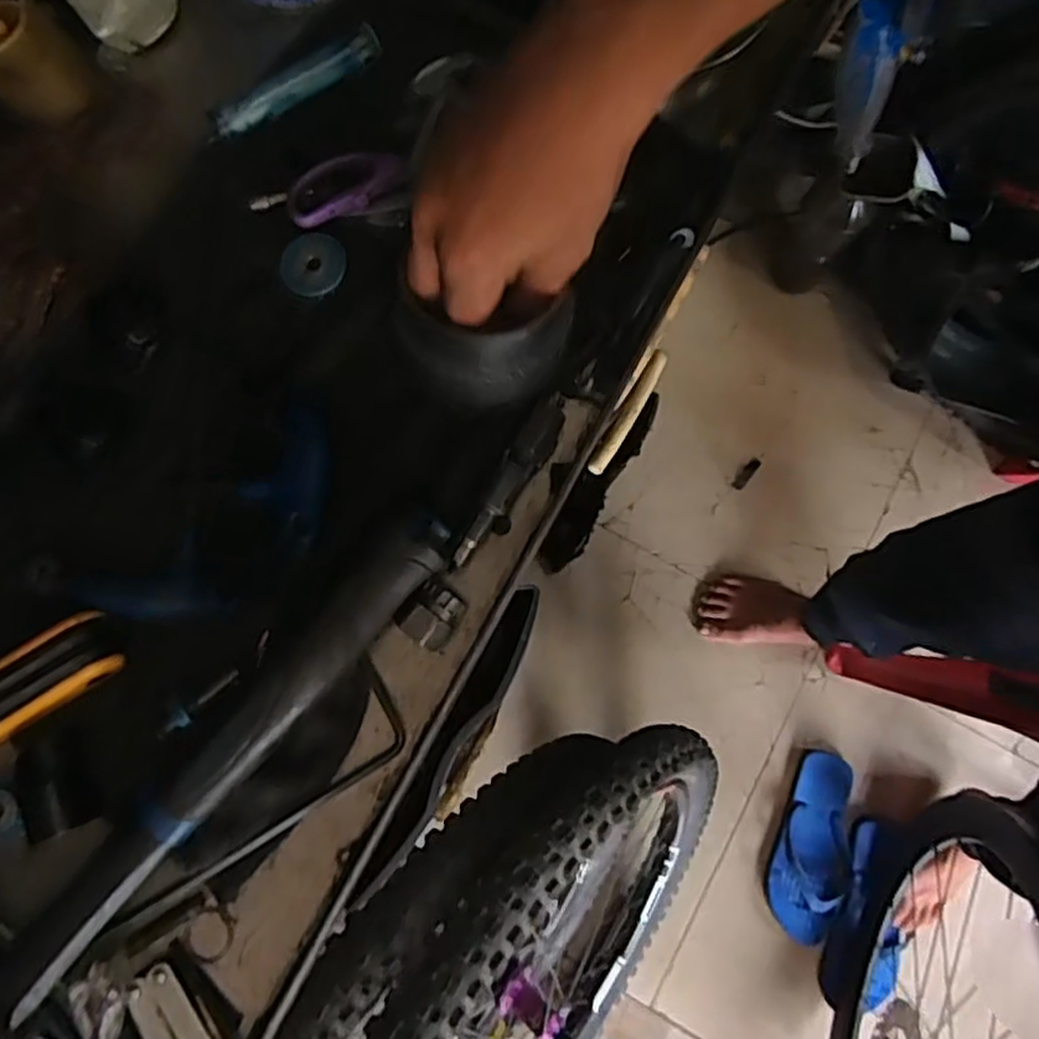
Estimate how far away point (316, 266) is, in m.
0.412
